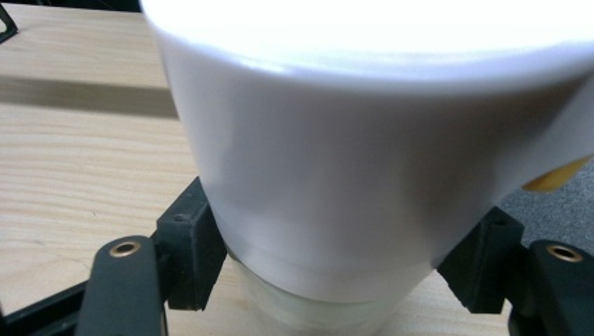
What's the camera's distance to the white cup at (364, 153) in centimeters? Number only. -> 4.1
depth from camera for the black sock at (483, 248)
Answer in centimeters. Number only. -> Can't see any black sock
